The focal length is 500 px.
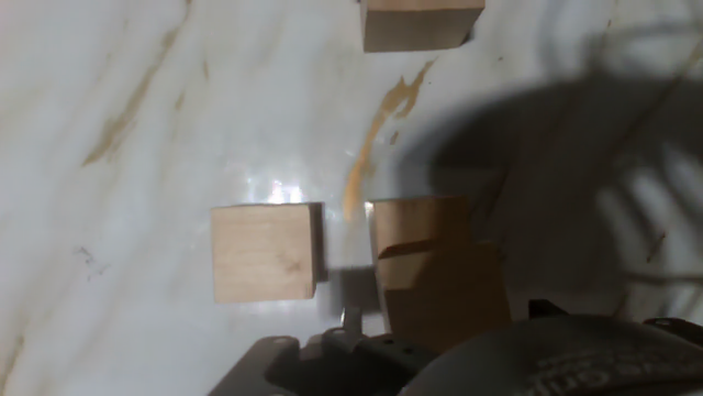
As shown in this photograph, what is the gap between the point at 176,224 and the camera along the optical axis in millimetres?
296

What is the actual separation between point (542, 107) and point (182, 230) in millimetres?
229

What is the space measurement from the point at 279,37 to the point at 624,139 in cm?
21.8

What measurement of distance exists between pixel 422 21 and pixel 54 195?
232mm

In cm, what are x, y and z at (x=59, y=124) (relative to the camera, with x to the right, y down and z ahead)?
(-17.5, -4.4, 29.3)

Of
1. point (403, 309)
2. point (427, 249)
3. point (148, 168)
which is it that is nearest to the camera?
point (403, 309)

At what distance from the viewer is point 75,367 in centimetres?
29.5

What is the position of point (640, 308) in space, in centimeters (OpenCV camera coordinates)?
(17.4, 6.7, 30.8)

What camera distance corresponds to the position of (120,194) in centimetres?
29.5

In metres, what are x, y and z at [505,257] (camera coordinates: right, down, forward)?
(0.090, 0.035, 0.304)

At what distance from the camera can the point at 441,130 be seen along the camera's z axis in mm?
302

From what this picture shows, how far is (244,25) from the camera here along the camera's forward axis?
296mm

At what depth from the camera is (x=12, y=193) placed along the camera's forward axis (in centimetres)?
29.3

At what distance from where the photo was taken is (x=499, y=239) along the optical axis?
304 mm

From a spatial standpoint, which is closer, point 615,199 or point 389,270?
point 389,270

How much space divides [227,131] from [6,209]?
0.452 ft

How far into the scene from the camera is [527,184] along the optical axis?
0.998 feet

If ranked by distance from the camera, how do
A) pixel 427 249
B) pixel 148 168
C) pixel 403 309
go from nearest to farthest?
pixel 403 309 → pixel 427 249 → pixel 148 168

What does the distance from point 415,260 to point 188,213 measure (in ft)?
0.498

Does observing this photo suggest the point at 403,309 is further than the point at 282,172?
No

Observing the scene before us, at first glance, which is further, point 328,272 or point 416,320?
point 328,272

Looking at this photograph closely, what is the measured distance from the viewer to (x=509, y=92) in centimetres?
30.3

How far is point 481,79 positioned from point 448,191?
0.071 metres
